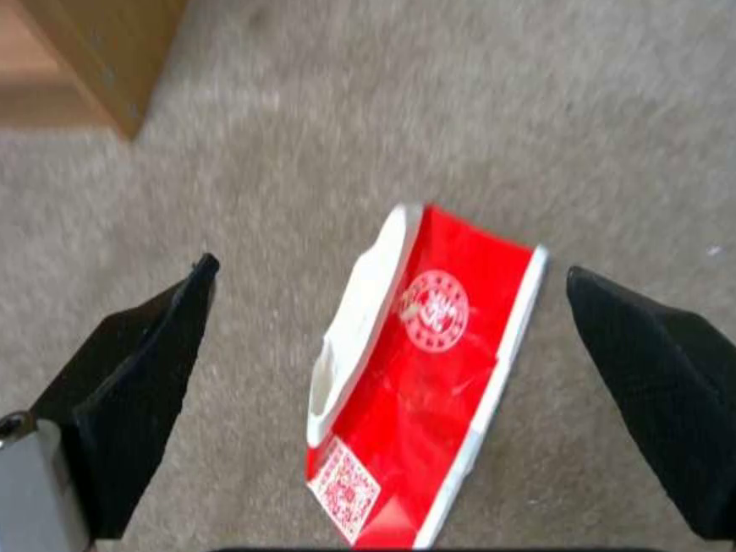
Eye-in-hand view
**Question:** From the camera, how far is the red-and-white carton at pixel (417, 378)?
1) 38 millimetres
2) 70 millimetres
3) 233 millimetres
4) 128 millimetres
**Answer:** 3

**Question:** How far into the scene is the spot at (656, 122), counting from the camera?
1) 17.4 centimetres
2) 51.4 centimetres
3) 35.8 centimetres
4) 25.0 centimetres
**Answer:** 4

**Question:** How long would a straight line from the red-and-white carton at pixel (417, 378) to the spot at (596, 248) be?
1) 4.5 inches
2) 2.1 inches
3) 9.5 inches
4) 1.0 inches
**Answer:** 1

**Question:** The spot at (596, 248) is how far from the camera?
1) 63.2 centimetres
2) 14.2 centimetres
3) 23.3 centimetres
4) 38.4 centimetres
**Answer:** 3

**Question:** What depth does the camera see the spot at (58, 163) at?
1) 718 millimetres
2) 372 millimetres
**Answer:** 2

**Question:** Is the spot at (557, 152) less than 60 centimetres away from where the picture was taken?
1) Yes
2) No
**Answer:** 1

